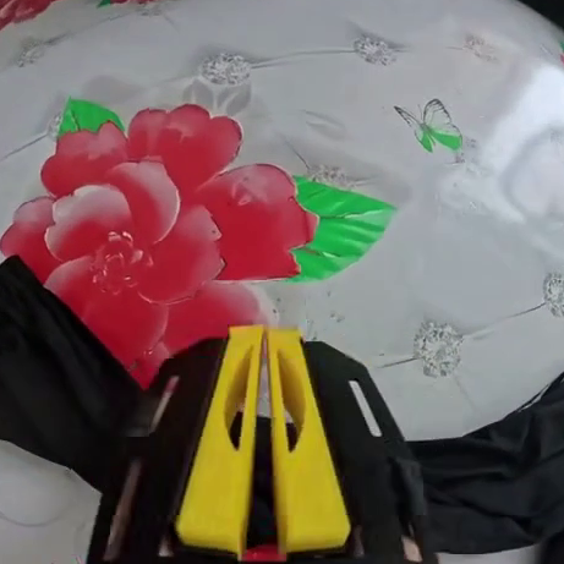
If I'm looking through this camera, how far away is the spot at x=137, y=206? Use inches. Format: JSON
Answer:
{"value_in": 8.5}
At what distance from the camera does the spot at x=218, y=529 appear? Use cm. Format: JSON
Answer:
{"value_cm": 5.5}
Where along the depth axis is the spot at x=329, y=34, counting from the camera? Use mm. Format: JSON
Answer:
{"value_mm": 256}
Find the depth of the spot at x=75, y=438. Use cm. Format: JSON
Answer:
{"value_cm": 18.5}
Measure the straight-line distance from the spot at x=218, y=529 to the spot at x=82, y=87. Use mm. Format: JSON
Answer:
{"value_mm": 315}
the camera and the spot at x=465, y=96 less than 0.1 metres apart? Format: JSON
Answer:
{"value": false}
